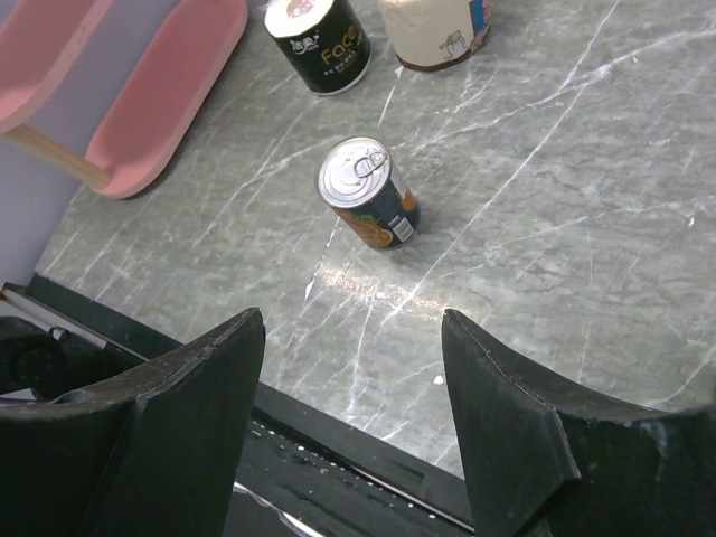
**Question:** Should the TCP slide left or right to align with the cream-wrapped roll at column 433, row 34?
**Answer:** right

**Question:** Measure the gap from the fingertips to the small brown tin can at column 359, row 181. I need it in cm.
**Answer:** 26

**Question:** Ignoring left-right and up-down, how far ahead of the fingers along the gripper's pointing direction is the cream-wrapped roll at column 433, row 34 in cm?
**Answer:** 42

